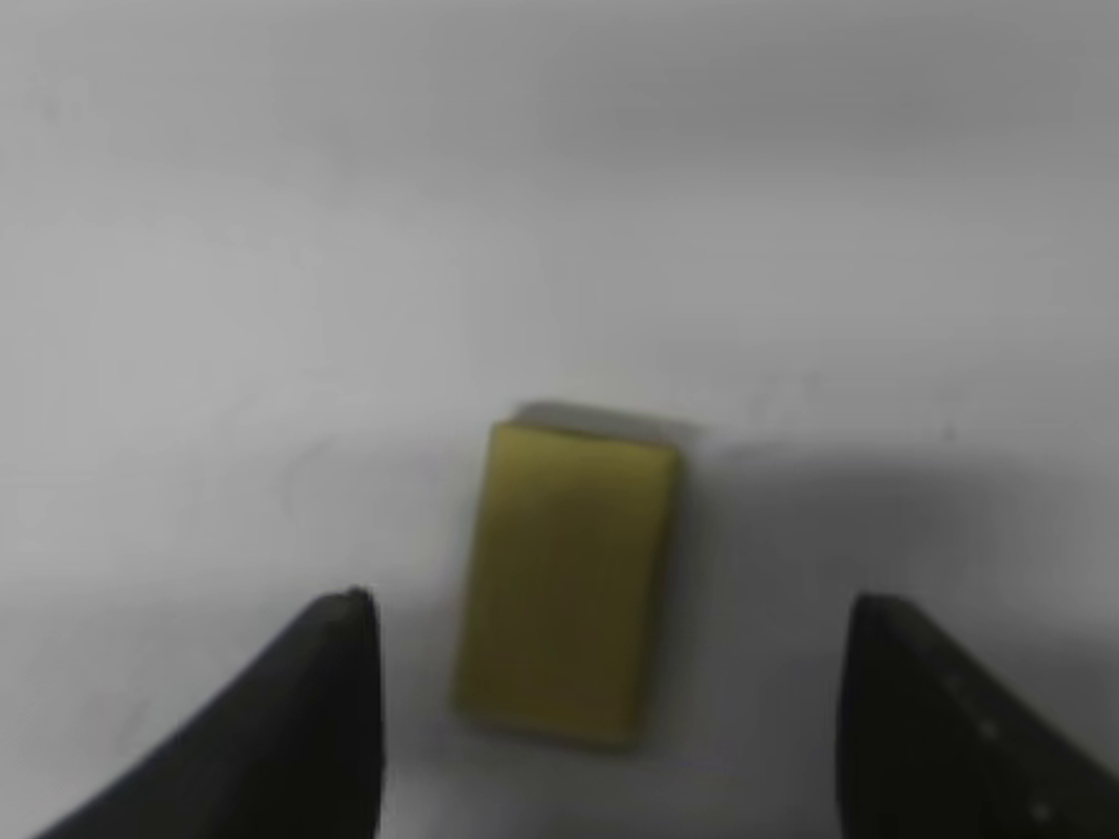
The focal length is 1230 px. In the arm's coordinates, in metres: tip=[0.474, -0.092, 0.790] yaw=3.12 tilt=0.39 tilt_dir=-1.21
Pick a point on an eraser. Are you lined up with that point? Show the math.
Eraser: at (567, 582)
Where the gripper would land: (617, 650)
Offset right in the picture ~ -0.006 m
Offset up in the picture ~ 0.007 m
Picture right, in the arm's axes = (cos(yaw), sin(yaw)) = (cos(3.12), sin(3.12)) = (-1.000, 0.022)
Picture up, in the arm's axes = (-sin(yaw), cos(yaw)) = (-0.022, -1.000)
Move = offset right * picture right + offset up * picture up = -0.006 * (-1.000, 0.022) + 0.007 * (-0.022, -1.000) = (0.006, -0.007) m
Goal = tip + move = (0.474, -0.092) + (0.006, -0.007) = (0.480, -0.099) m
Length of the move = sqrt(0.006**2 + (-0.007)**2) = 0.009 m
Lined up (within 0.02 m)? 0.009 < 0.02, so yes
